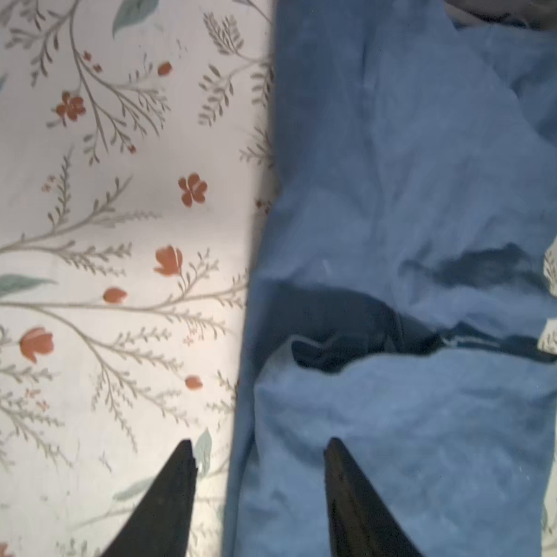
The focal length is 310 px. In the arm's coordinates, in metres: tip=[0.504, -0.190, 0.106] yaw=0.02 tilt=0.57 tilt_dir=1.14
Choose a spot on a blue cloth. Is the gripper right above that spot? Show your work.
Blue cloth: pixel (430, 188)
Spot straight below the gripper: (213, 380)
Offset right in the picture ≈ 0.141 m
Offset up in the picture ≈ 0.111 m
Picture right, in the arm's axes = (cos(yaw), sin(yaw)) = (cos(0.02), sin(0.02)) = (1.000, 0.020)
Picture up, in the arm's axes = (-sin(yaw), cos(yaw)) = (-0.020, 1.000)
Move = offset right × picture right + offset up × picture up = 0.141 × (1.000, 0.020) + 0.111 × (-0.020, 1.000) = (0.139, 0.114) m
Target = tip + move = (0.504, -0.190) + (0.139, 0.114) = (0.643, -0.076) m
Distance to move = √(0.139² + 0.114²) = 0.180 m
Lined up (within 0.02 m)? 0.180 ≥ 0.02, so no
